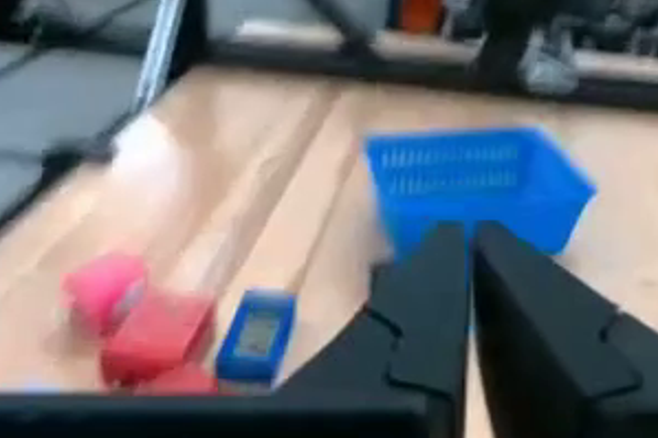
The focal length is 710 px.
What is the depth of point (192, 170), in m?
0.622
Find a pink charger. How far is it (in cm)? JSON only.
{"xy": [102, 287], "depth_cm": 42.6}
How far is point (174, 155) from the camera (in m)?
0.645
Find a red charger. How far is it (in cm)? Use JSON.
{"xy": [161, 340], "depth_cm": 39.4}
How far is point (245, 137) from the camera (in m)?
0.685
